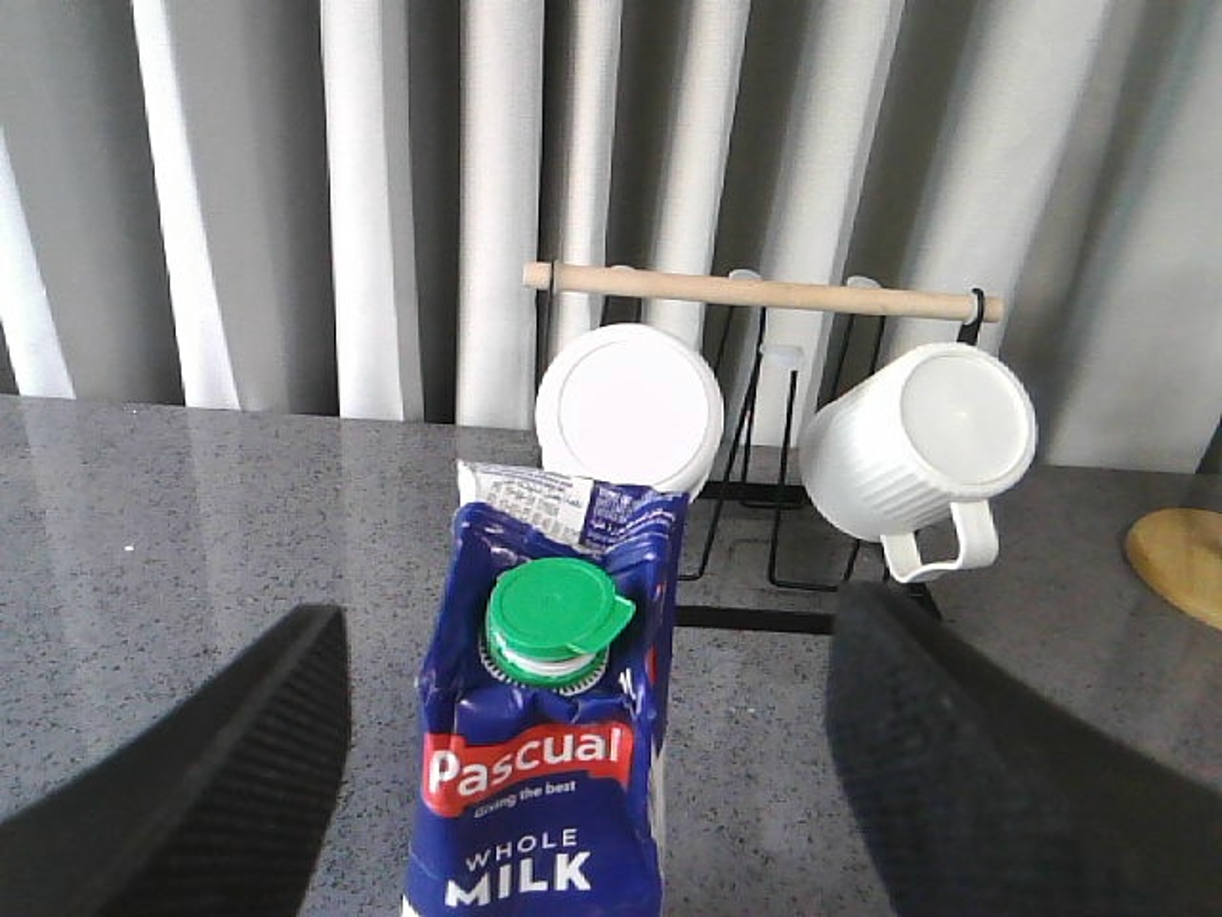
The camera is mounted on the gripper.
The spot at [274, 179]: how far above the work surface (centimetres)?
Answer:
16.6cm
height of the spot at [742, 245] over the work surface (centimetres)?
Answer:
15.2cm
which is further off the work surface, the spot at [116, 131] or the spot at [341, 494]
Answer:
The spot at [116, 131]
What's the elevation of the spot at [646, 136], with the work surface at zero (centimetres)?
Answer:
21.8cm
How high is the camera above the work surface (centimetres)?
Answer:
33.5cm
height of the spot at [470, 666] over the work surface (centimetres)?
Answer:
17.9cm
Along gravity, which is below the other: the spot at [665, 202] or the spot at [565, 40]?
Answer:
The spot at [665, 202]
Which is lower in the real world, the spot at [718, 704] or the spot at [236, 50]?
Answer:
The spot at [718, 704]
